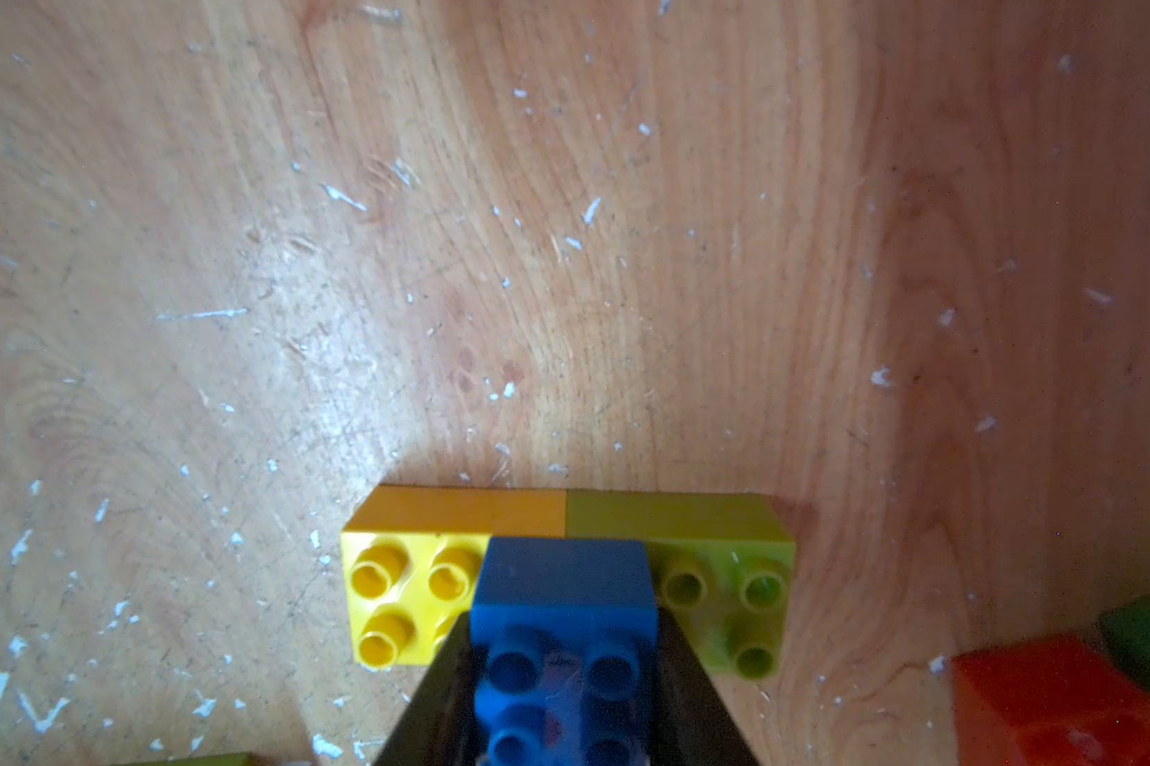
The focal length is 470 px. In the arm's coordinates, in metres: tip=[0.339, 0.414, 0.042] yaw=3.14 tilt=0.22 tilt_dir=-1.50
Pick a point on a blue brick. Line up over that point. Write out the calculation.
Blue brick: at (562, 576)
Where the gripper would land: (571, 554)
Offset right in the image ≈ -0.001 m
Offset up in the image ≈ 0.020 m (measured parallel to the ground, though from here the point appears below the landing spot)
Image right, in the arm's axes = (cos(yaw), sin(yaw)) = (cos(3.14), sin(3.14)) = (-1.000, 0.002)
Image up, in the arm's axes = (-sin(yaw), cos(yaw)) = (-0.002, -1.000)
Move = offset right × image right + offset up × image up = -0.001 × (-1.000, 0.002) + 0.020 × (-0.002, -1.000) = (0.001, -0.020) m
Goal = tip + move = (0.339, 0.414) + (0.001, -0.020) = (0.340, 0.394) m
Distance to move = √(0.001² + (-0.020)²) = 0.02002 m
Lined up already (within 0.02 m)? 0.02002 ≥ 0.02, so no
